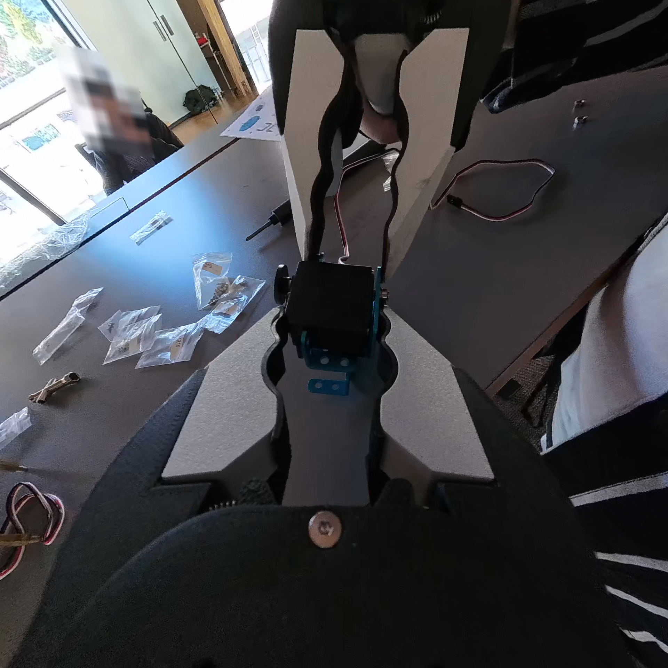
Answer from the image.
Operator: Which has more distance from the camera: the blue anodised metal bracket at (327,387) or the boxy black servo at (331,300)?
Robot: It would be the blue anodised metal bracket.
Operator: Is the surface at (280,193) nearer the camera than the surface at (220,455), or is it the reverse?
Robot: It looks like the surface at (220,455) is nearer.
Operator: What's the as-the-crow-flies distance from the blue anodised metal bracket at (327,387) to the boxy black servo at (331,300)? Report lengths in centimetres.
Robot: About 5.2 cm apart.
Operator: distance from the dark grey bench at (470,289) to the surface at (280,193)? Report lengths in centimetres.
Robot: roughly 26.5 cm
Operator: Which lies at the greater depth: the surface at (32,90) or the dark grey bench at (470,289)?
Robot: The surface at (32,90).
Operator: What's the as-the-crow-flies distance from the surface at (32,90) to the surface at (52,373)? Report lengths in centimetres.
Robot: 346.8 cm
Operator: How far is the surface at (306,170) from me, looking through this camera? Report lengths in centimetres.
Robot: Around 13.4 cm.
